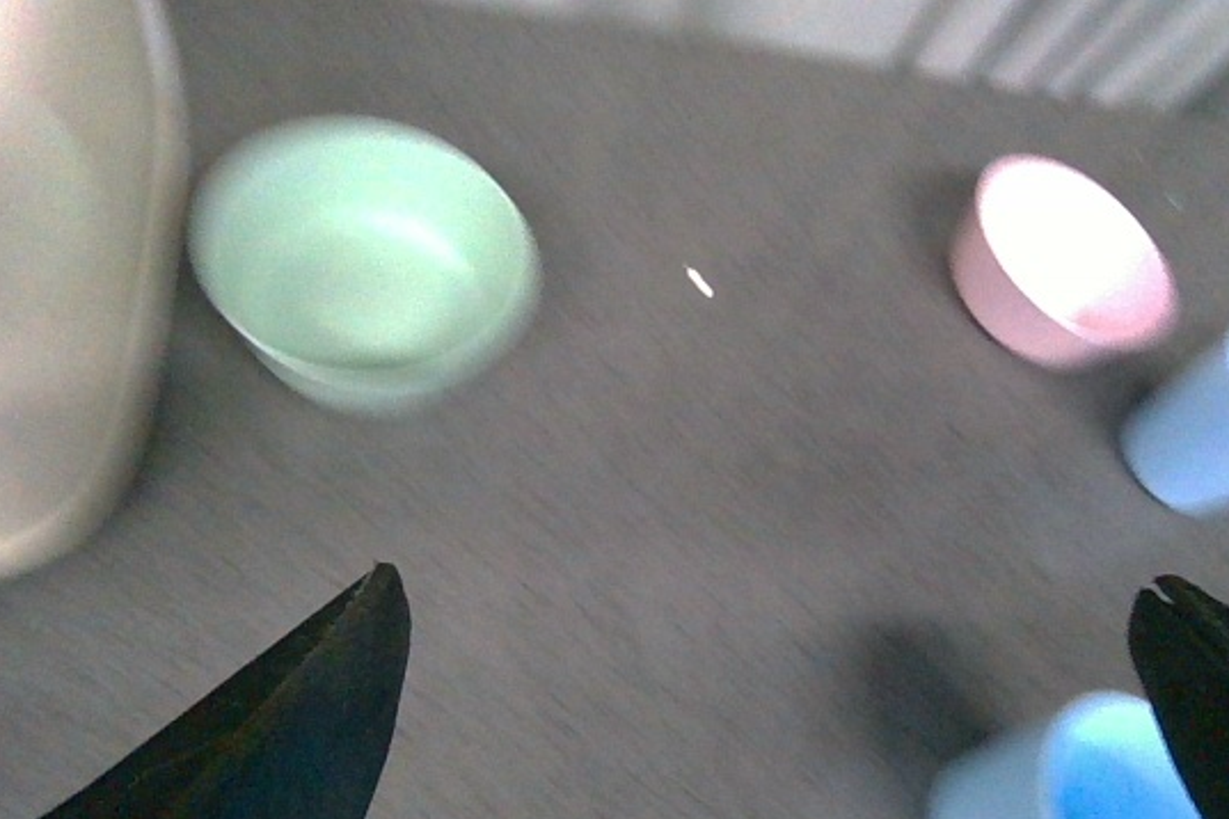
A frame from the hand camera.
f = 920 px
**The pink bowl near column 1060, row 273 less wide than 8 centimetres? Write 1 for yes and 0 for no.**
0

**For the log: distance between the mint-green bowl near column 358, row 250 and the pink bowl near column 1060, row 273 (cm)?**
38.8 centimetres

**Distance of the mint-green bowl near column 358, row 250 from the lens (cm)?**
38.5 centimetres

